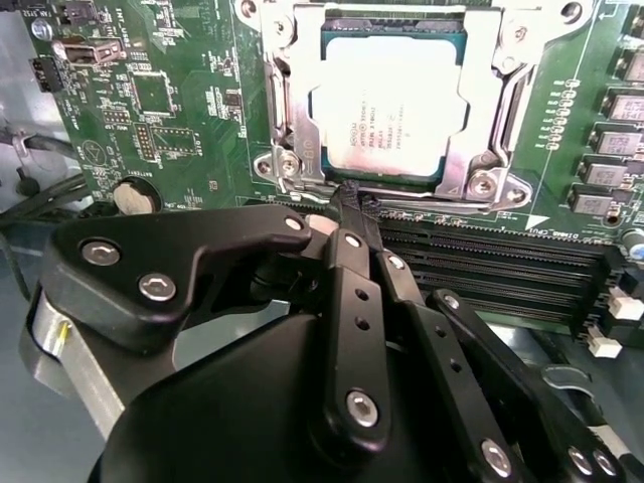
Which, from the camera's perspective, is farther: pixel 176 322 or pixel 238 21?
pixel 238 21

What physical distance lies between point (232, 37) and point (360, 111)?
0.05 metres

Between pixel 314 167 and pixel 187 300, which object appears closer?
pixel 187 300

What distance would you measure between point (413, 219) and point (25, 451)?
0.16m

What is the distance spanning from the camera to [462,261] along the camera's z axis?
157 mm

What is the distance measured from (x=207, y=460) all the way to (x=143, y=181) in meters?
0.15

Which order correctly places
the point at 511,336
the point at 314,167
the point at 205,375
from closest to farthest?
the point at 205,375
the point at 314,167
the point at 511,336

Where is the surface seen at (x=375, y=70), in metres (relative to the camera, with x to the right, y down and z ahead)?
(0.017, -0.051, 0.121)

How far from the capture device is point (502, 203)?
5.51 inches

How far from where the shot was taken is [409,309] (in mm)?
98

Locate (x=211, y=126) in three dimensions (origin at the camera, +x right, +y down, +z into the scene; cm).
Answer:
(-4.3, -4.4, 15.6)

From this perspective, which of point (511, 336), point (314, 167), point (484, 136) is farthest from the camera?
point (511, 336)

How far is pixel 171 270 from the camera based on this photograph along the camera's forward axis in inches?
2.97

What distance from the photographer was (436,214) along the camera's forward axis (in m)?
0.15

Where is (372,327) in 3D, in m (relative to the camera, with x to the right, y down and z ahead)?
(0.011, 0.018, 0.082)

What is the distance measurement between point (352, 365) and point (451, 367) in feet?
0.08

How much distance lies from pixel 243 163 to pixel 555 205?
0.384 ft

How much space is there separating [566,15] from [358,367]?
0.356 feet

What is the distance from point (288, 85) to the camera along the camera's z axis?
133mm

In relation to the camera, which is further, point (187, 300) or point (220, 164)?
point (220, 164)

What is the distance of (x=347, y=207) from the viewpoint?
0.14m

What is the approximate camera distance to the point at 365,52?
119 millimetres

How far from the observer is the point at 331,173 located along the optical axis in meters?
0.15
